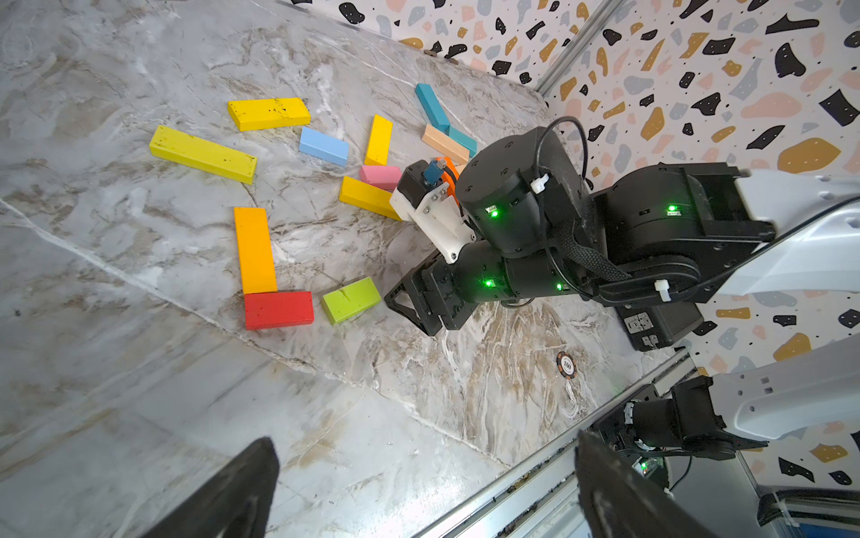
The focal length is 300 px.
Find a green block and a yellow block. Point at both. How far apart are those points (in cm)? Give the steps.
Green block: at (347, 301), depth ≈ 32.9 cm
Yellow block: at (174, 146), depth ≈ 30.4 cm
Difference across the image ≈ 22.4 cm
Depth difference = 32.9 − 30.4 = 2.5 cm
Total distance = √(difference across the image² + depth difference²) = √(22.4² + 2.5²) = 22.5 cm
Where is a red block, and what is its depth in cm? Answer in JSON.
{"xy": [282, 309], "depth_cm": 29.2}
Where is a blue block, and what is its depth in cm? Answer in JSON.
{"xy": [318, 144], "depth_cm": 38.6}
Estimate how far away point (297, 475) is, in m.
0.261
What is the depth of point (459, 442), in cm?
34.2
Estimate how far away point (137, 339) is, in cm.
24.5
